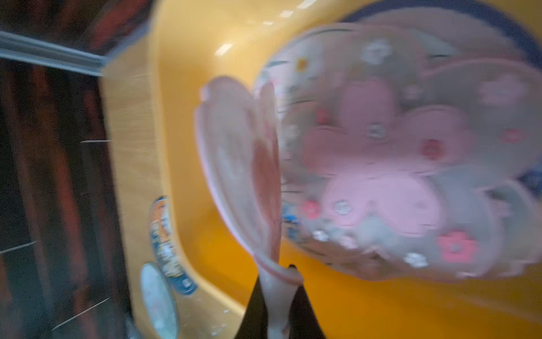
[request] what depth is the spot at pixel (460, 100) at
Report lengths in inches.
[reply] Around 4.4 in
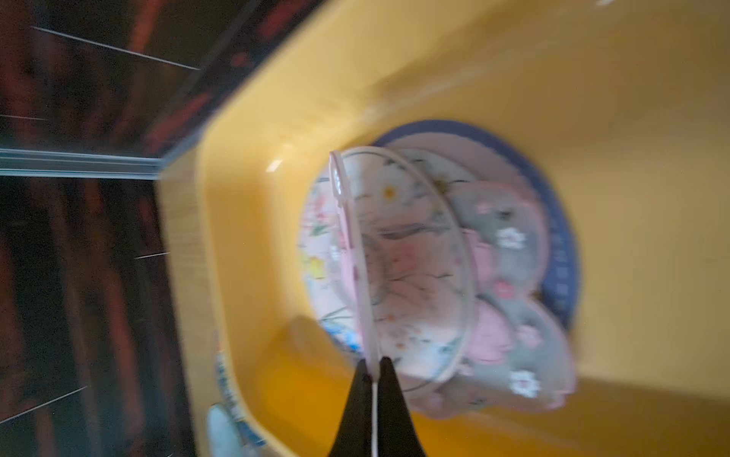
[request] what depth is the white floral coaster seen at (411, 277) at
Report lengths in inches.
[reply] Around 6.8 in
